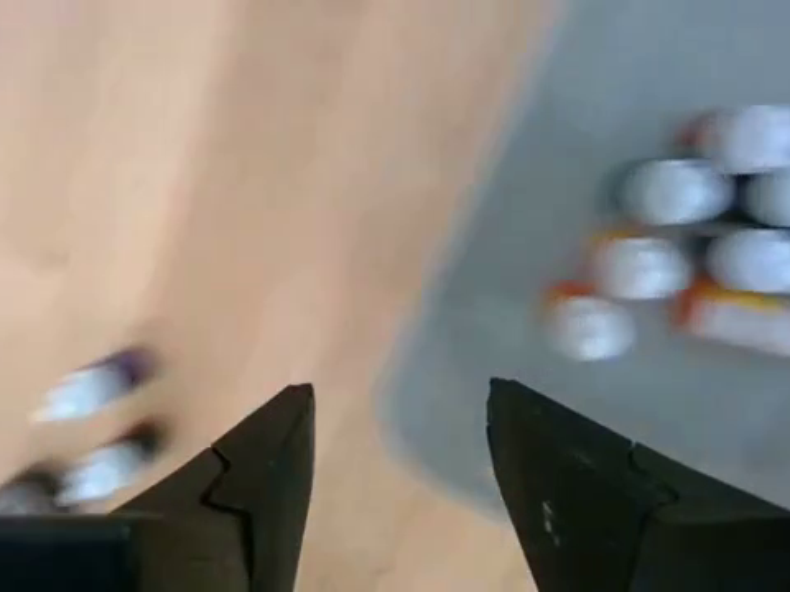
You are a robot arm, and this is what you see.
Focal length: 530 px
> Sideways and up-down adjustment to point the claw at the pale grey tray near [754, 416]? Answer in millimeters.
133 millimetres to the right; 46 millimetres down
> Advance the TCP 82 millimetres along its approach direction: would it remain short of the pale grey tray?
No
